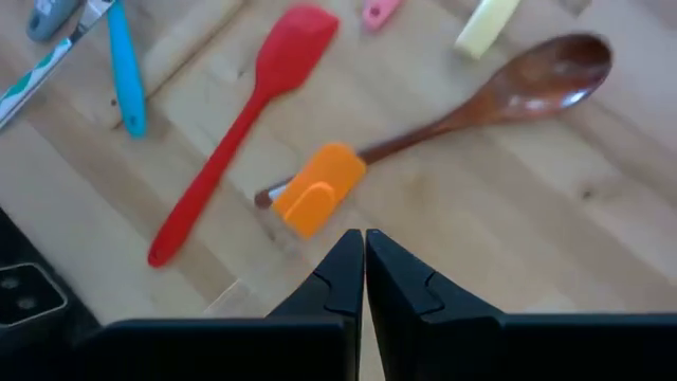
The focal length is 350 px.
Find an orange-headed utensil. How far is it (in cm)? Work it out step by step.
Position in the image: (315, 191)
Edges: (286, 225), (354, 151)
Span in pixels = √((354 − 286)² + (225 − 151)²) = 100 px
Real span ≈ 6.2 cm
Distance = focal length × real span / span in pixels = 350 × 6.2 / 100 = 21.7 cm
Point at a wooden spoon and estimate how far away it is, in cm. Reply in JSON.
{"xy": [497, 95], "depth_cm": 20.5}
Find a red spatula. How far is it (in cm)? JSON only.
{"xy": [238, 133], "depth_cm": 23.5}
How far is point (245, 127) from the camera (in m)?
0.23
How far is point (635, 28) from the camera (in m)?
0.20
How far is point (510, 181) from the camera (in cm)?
20.9
